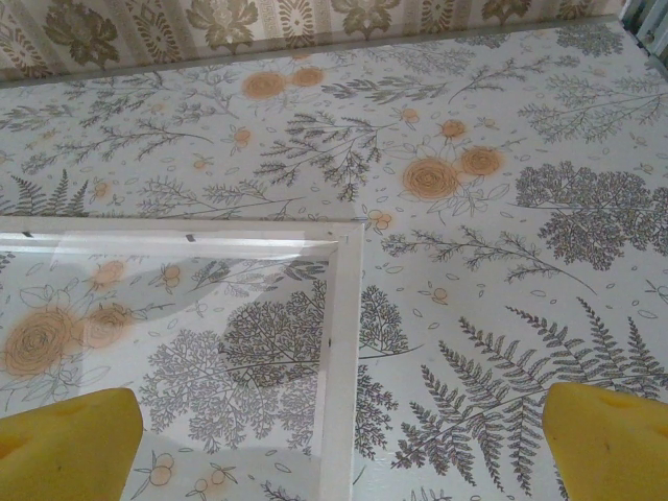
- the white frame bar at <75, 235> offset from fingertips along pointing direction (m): 0.19
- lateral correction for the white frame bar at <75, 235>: left
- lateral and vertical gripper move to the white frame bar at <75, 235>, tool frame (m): left by 0.18; down by 0.04
